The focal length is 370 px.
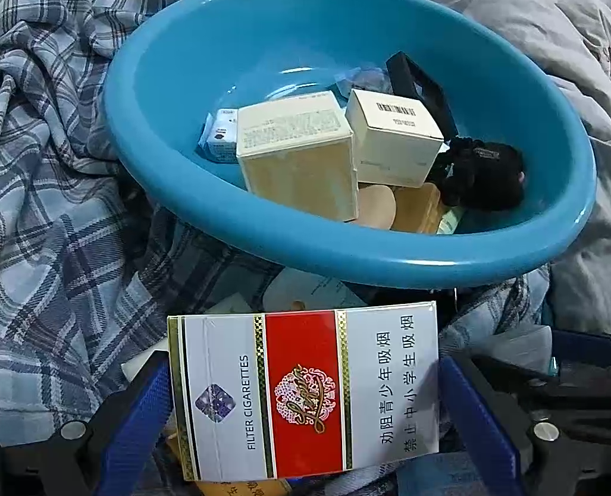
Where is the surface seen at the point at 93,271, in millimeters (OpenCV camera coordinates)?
(-123, 13, 186)

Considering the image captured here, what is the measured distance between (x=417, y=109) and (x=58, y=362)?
25.0 centimetres

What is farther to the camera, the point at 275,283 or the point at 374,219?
the point at 374,219

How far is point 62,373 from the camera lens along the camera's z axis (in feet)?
0.40

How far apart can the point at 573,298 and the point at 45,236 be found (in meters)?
0.33

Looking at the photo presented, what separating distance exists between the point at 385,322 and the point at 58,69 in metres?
0.31

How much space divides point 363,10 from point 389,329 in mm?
345

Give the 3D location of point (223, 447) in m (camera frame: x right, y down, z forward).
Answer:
(-0.025, 0.061, 0.098)

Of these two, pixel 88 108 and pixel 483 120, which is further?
pixel 483 120

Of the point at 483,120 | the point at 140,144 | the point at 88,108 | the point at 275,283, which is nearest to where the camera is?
the point at 140,144

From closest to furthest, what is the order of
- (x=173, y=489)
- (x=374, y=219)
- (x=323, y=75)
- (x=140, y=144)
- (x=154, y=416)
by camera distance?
(x=154, y=416)
(x=173, y=489)
(x=140, y=144)
(x=374, y=219)
(x=323, y=75)

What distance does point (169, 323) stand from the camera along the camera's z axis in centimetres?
10.4

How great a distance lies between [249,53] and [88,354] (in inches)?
11.35

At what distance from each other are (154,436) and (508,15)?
438mm

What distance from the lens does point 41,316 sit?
136mm

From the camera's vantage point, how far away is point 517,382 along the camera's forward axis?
5.00 inches

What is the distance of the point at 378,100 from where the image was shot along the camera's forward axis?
220 millimetres

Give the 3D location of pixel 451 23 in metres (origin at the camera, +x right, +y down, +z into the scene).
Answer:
(0.146, -0.227, 0.297)

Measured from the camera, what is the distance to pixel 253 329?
0.348ft

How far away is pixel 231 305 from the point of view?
188mm

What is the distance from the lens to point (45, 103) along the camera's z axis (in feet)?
0.68

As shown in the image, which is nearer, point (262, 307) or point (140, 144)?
point (140, 144)

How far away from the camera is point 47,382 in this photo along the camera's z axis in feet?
0.36
